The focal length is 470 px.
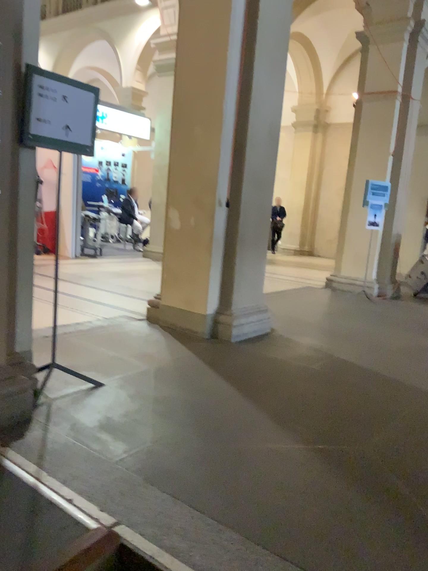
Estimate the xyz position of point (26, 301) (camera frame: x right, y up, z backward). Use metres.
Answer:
(-1.09, -0.10, -2.73)

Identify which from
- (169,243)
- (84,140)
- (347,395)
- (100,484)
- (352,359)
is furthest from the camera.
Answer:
(169,243)

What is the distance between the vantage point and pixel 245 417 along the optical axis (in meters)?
2.73

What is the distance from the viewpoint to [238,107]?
4121 mm

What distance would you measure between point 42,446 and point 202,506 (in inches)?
33.2

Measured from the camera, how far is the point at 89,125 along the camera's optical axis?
2.80 meters

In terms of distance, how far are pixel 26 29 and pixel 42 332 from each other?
2.24m

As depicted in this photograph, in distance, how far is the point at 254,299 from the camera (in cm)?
466

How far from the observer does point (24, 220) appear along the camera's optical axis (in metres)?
2.60

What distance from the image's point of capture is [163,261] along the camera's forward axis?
462 cm

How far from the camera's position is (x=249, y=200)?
4340 mm

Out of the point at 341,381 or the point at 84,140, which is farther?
the point at 341,381

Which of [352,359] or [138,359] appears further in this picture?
[352,359]

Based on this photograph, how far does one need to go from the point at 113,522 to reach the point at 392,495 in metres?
1.19

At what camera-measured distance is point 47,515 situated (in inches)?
68.6

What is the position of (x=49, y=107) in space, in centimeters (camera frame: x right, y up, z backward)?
(-90, 96, -257)

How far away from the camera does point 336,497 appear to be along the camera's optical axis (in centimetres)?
201

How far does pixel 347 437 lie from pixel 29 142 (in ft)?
7.61

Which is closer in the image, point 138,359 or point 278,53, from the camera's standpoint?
point 138,359

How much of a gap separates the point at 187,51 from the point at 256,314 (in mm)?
2502

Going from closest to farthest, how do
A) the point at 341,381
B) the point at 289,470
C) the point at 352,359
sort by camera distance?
the point at 289,470 < the point at 341,381 < the point at 352,359

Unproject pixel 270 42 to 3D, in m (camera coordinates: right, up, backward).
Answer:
(0.47, 2.08, -4.08)

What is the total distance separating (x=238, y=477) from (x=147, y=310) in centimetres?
288
